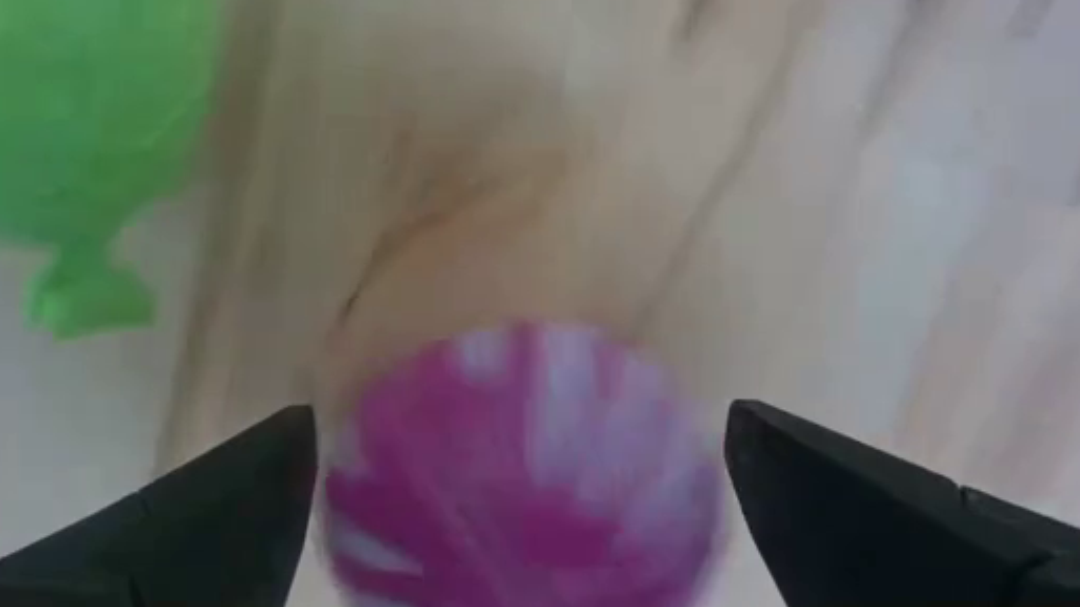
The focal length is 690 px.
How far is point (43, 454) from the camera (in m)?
0.11
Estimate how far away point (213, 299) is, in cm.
10.7
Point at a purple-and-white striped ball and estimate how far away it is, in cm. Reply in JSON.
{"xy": [524, 492], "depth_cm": 9.7}
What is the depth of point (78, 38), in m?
0.06
